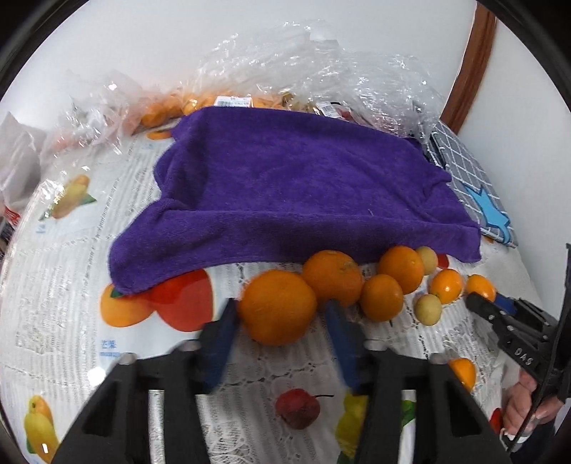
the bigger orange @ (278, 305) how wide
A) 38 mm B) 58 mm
A
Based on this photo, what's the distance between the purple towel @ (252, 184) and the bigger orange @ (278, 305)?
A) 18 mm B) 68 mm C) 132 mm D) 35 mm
C
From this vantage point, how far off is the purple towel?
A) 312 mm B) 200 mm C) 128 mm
B
